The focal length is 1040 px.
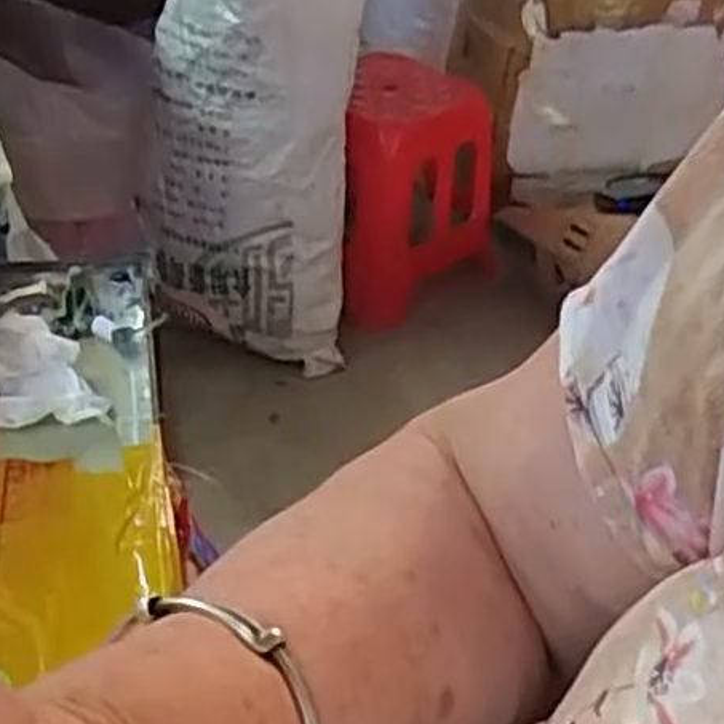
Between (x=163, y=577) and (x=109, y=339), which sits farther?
(x=109, y=339)

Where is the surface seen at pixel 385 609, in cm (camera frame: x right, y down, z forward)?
(0.6, 6.3, 26.3)

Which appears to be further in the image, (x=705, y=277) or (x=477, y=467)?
(x=477, y=467)

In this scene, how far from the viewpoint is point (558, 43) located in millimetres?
1852

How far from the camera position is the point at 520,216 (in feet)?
6.429

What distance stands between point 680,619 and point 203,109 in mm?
1292

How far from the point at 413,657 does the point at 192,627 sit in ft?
0.211

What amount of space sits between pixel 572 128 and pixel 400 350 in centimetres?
56.0

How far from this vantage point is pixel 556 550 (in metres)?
0.289

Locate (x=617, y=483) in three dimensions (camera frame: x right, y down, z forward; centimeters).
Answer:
(6.4, 3.1, 26.4)

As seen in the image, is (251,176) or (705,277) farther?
(251,176)

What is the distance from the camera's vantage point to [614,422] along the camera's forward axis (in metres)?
0.264

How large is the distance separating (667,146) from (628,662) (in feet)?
6.522

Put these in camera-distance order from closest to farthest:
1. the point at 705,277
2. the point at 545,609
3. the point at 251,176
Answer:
the point at 705,277 < the point at 545,609 < the point at 251,176

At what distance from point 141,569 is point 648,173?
182.5cm

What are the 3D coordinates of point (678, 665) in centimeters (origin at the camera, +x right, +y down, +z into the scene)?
(6.5, 6.2, 21.3)

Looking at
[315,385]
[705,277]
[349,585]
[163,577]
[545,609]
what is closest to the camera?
[705,277]

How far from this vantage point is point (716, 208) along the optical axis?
0.248 m

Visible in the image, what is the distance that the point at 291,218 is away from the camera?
1544mm

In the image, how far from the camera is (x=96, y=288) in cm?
55.1

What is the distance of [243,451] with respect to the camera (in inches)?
60.76

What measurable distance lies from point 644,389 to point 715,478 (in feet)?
0.087

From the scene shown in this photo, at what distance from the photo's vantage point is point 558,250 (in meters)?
1.885
